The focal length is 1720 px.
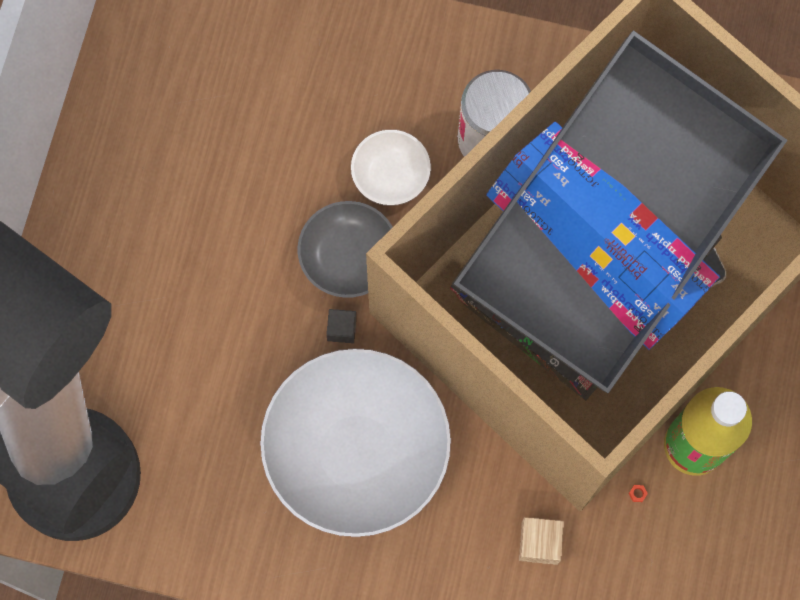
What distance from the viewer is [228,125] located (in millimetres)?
1858

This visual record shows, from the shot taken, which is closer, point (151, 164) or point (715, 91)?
point (715, 91)

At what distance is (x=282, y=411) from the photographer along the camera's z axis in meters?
1.735

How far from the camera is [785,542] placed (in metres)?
1.744

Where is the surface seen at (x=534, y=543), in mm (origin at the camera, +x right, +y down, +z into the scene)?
(133, 241, 1704)

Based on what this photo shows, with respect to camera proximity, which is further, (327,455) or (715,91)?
(327,455)

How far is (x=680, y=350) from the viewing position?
5.881ft

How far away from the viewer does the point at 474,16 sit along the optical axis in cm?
189.2

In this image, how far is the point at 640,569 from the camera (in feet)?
5.698

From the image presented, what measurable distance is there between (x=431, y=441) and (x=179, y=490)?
0.862 ft

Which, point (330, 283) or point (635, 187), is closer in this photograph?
point (635, 187)

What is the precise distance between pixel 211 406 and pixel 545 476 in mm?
351

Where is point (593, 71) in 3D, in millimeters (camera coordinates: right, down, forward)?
(194, -230, 1729)

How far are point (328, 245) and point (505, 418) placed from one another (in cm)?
28.5

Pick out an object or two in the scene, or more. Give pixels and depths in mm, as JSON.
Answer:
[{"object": "bin", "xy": [662, 165], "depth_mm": 1627}]

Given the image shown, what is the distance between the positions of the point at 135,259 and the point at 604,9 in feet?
3.587

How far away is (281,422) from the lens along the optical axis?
1.737 metres

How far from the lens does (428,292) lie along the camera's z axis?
5.931 ft
